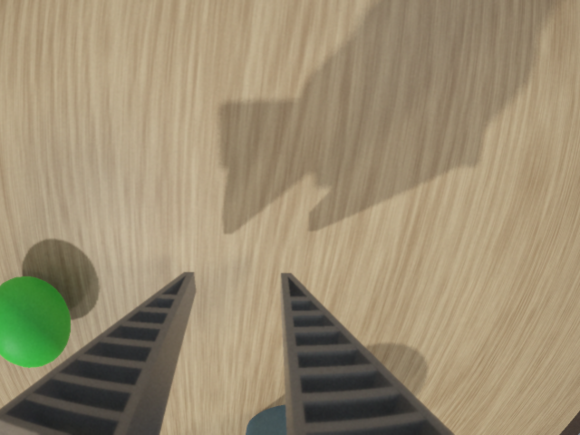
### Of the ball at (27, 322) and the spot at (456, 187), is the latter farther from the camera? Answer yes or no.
yes

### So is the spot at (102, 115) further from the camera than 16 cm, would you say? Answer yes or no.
no

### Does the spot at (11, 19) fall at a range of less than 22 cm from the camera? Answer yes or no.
yes

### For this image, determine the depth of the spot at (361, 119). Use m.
0.126

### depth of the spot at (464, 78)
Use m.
0.123

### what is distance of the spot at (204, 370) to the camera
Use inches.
6.5

